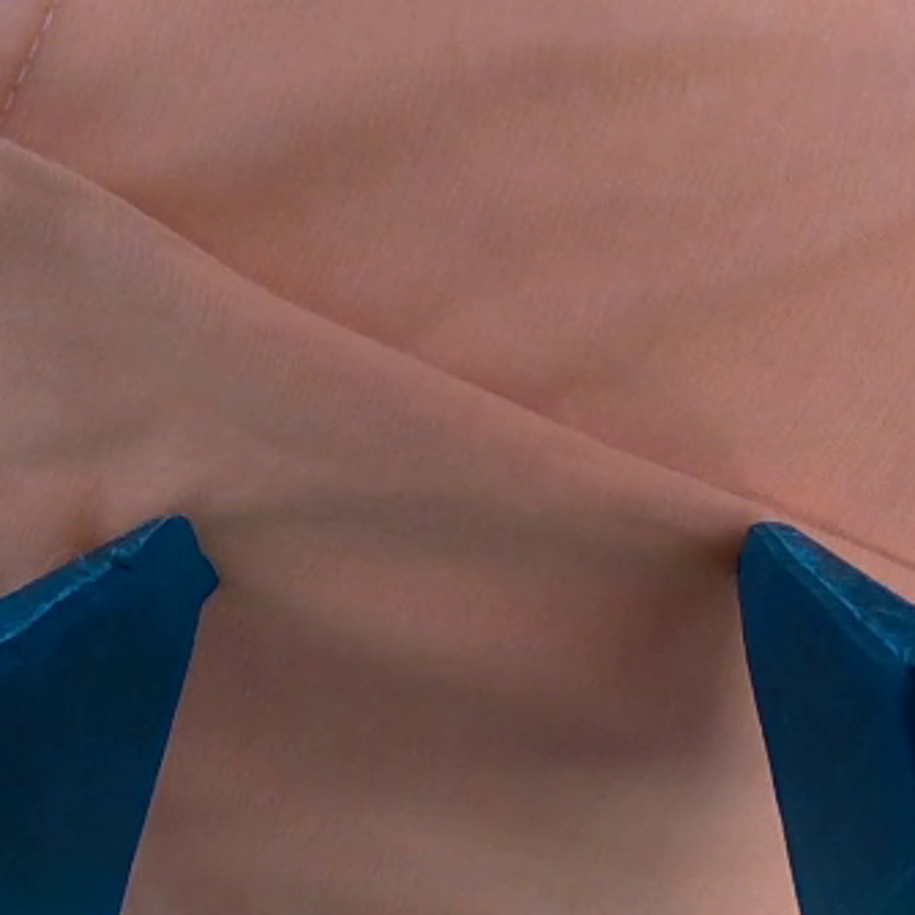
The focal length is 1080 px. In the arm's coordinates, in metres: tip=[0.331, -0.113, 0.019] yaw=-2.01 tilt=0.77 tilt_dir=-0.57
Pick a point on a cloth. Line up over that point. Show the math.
Cloth: pixel (476, 184)
Where the gripper would land: (461, 541)
Gap right in the picture ≈ 0.002 m
Gap up in the picture ≈ 0.050 m
Picture right, in the arm's axes = (cos(yaw), sin(yaw)) = (cos(-2.01), sin(-2.01)) = (-0.425, -0.905)
Picture up, in the arm's axes = (-sin(yaw), cos(yaw)) = (0.905, -0.425)
Move = gap right × picture right + gap up × picture up = 0.002 × (-0.425, -0.905) + 0.050 × (0.905, -0.425) = (0.044, -0.023) m
New position = tip + move = (0.331, -0.113) + (0.044, -0.023) = (0.375, -0.136) m
Distance to move = √(0.044² + (-0.023)²) = 0.050 m
Lined up before moving (within 0.02 m)? 0.050 ≥ 0.02, so no
